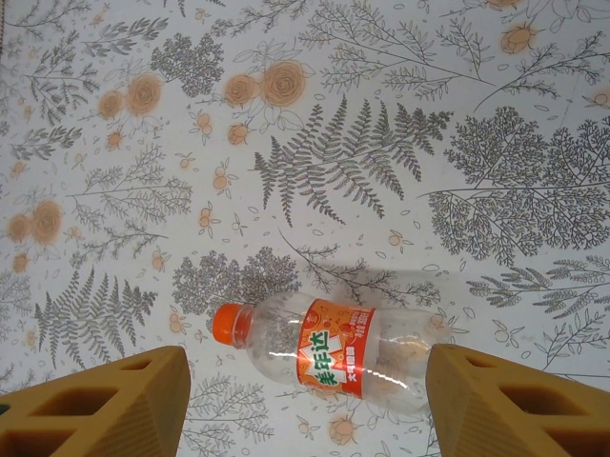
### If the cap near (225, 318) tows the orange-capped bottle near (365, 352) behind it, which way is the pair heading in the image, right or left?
left

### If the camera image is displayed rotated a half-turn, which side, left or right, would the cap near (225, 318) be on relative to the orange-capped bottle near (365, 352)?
right

